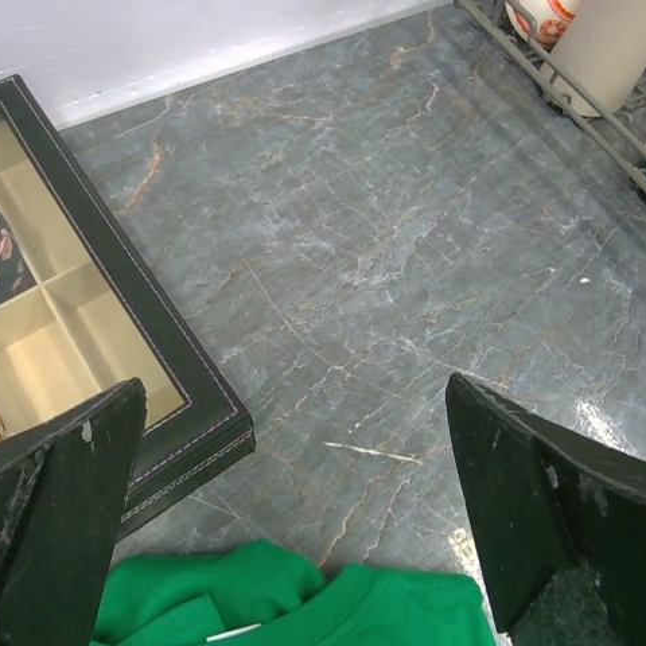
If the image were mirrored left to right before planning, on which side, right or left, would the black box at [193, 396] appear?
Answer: right
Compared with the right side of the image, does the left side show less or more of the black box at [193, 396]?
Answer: more
